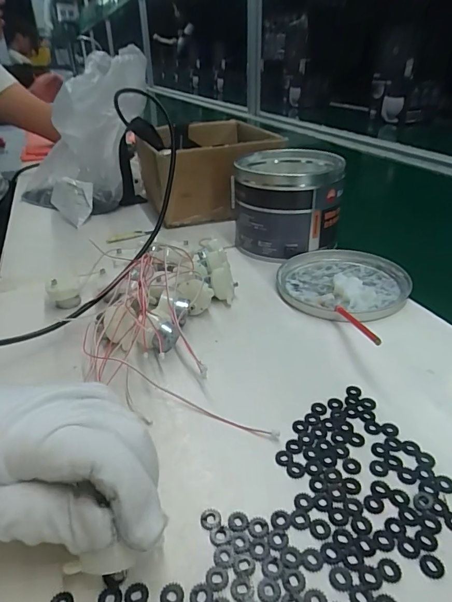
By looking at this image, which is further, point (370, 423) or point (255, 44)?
point (255, 44)

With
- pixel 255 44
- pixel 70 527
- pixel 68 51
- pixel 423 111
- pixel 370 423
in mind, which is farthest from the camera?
pixel 68 51

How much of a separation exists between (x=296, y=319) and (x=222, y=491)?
18.3 cm

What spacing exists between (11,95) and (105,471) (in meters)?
1.02

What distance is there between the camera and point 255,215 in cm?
46.2

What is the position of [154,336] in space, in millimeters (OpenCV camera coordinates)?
(-58, 29, 331)

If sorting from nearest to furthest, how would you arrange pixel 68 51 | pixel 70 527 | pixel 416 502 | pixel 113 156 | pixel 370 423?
pixel 70 527 < pixel 416 502 < pixel 370 423 < pixel 113 156 < pixel 68 51

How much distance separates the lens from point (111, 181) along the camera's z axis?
0.62m

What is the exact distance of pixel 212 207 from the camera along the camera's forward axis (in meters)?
0.58

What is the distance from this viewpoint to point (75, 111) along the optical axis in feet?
1.69

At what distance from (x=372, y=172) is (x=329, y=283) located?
4.071 ft

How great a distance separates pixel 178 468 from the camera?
0.801 ft

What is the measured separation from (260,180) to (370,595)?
1.207 ft

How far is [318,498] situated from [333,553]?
29 mm

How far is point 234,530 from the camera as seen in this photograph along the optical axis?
21.0cm

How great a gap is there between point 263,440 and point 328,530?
0.212ft

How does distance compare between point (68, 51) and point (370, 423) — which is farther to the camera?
point (68, 51)

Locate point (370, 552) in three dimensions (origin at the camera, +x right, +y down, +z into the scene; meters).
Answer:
(0.071, 0.123, 0.199)

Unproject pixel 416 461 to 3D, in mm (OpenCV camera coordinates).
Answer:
(113, 95, 242)

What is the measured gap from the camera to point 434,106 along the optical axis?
135.8 cm

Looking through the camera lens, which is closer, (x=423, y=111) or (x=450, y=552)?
(x=450, y=552)

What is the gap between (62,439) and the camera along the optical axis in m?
0.18

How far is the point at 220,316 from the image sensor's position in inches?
15.23
